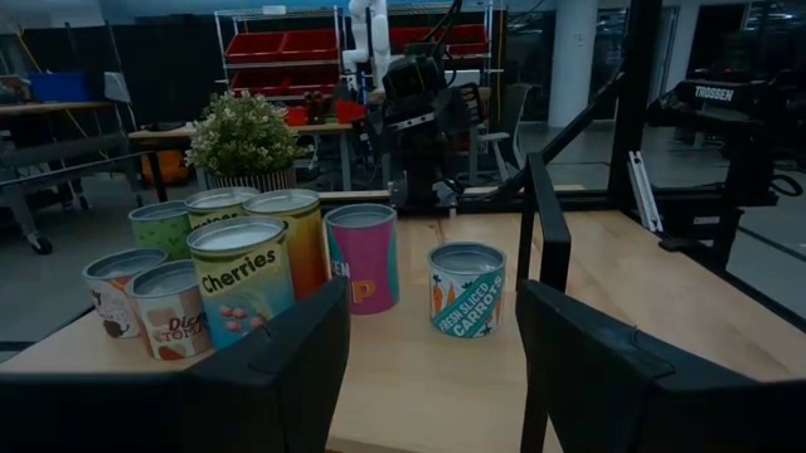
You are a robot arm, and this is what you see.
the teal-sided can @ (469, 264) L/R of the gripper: Right
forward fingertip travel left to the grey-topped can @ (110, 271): 22 cm
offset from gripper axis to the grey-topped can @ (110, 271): Left 27 cm, down 10 cm
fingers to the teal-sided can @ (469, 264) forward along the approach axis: 22 cm
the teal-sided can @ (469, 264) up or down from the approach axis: Down
